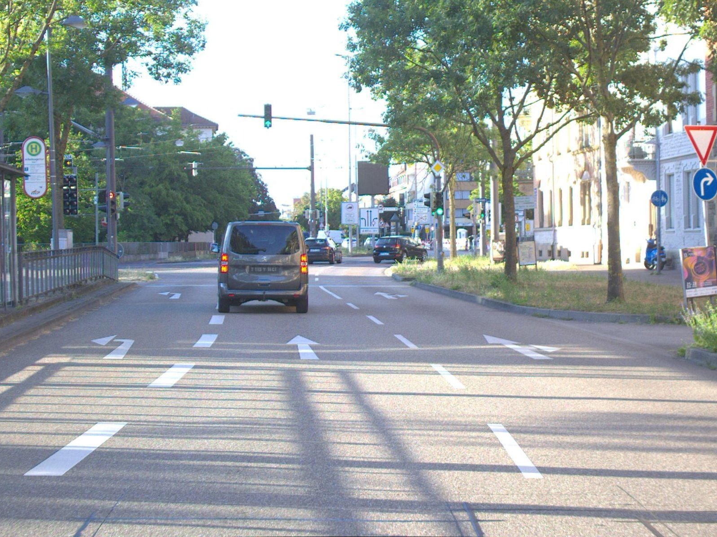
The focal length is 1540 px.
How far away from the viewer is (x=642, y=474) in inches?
408

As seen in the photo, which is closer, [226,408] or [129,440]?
[129,440]

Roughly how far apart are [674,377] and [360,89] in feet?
76.9

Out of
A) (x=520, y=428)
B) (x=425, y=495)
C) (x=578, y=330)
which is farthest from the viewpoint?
(x=578, y=330)

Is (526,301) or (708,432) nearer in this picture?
(708,432)

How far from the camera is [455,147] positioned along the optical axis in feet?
182

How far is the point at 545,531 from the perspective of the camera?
325 inches

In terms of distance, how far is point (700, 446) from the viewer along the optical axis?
38.4ft

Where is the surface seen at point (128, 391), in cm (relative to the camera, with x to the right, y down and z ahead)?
(-231, 124, 1543)

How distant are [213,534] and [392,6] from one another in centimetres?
3291

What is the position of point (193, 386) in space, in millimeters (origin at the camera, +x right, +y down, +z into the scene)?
(-1725, 1232, 16094)

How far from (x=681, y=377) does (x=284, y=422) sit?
6384 mm

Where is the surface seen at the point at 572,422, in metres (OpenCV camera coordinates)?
(1.83, 1.31, 13.14)

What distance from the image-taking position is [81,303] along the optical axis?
32.3m

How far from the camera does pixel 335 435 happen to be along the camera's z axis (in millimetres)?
12165

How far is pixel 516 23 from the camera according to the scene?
2736 centimetres

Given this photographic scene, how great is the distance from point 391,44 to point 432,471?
96.4 ft

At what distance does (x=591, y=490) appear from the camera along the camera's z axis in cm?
962

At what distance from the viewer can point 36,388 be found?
15.8 meters

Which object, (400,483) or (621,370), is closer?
(400,483)

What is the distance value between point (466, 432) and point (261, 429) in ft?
5.46

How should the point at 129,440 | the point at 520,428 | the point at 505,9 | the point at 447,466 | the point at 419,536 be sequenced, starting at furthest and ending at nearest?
the point at 505,9
the point at 520,428
the point at 129,440
the point at 447,466
the point at 419,536

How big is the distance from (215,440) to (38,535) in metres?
3.80
